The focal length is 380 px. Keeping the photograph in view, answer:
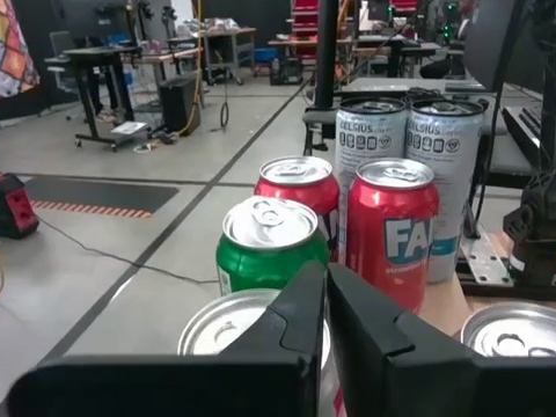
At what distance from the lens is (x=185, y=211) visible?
8.605 feet

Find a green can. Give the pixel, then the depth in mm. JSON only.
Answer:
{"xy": [269, 241], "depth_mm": 190}

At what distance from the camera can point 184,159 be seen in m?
3.531

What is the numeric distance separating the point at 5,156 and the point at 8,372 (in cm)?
306.8

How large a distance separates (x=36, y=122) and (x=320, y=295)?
589.0cm

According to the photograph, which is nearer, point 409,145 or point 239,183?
point 409,145

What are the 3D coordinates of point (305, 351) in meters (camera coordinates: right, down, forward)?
(0.004, 0.022, 0.058)

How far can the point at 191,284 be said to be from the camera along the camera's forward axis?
1.924 m

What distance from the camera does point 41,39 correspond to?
4.791 m

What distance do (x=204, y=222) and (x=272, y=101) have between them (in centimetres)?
335.2

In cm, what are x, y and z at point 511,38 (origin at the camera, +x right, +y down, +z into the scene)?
(42.0, -30.5, 65.7)

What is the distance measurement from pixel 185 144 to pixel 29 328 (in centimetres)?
251.5

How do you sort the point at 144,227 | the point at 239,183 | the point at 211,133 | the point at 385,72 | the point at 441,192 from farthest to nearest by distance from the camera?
the point at 211,133 → the point at 385,72 → the point at 239,183 → the point at 144,227 → the point at 441,192

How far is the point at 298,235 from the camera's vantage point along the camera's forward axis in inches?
7.59

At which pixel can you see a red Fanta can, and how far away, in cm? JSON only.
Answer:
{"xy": [392, 246], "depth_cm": 25.4}

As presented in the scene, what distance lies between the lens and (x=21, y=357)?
1.558 meters

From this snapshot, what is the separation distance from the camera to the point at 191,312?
174.3cm

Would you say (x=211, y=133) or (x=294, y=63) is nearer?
(x=211, y=133)

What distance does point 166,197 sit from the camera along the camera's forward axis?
282.4cm
